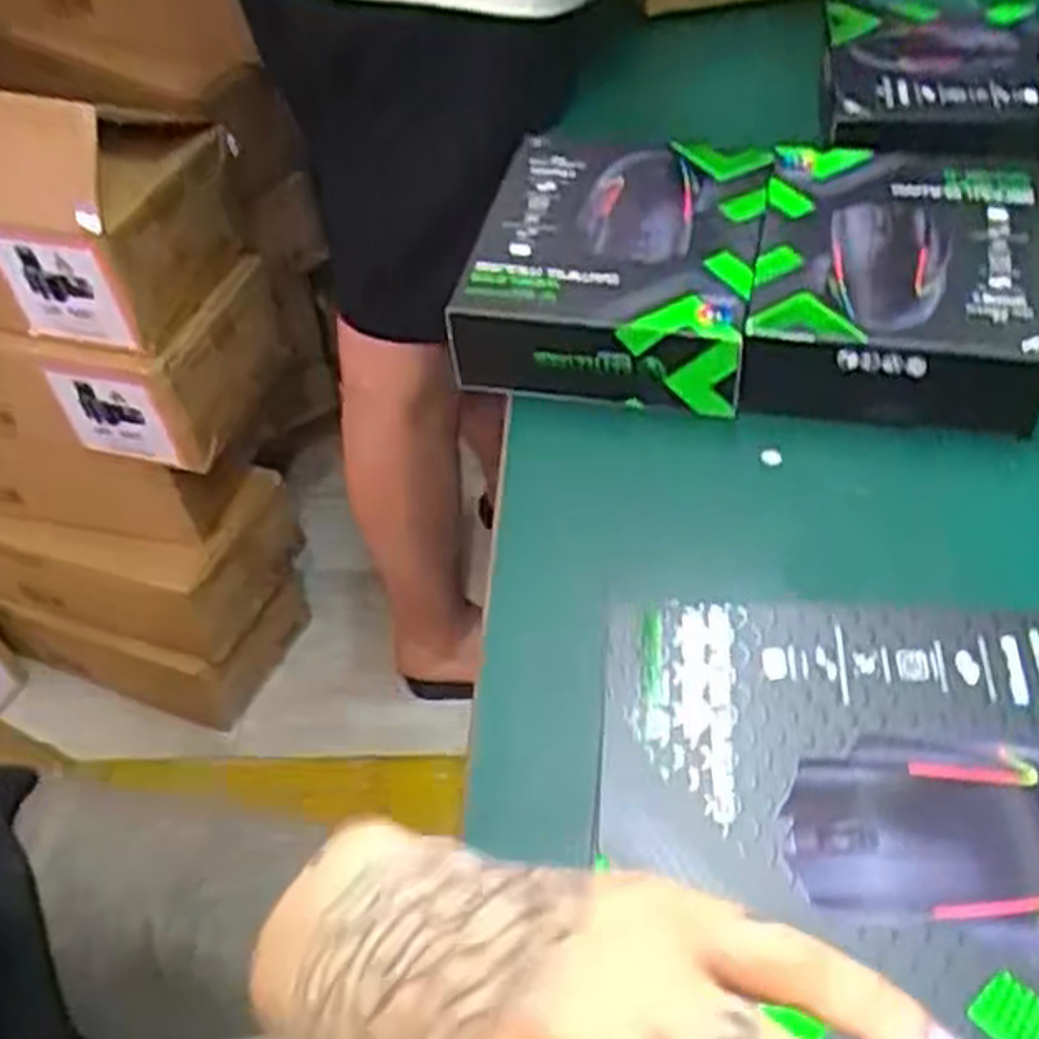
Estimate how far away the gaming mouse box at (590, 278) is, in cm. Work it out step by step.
Endpoints: (461, 278), (754, 276)
Actual span ≈ 17.0 cm
Span in the image = √((754 - 461)² + (278 - 276)²) = 293 px
Focal length ≈ 1110 px
Distance from the camera = focal length × actual span / span in the image = 1110 × 17.0 / 293 = 64.4 cm
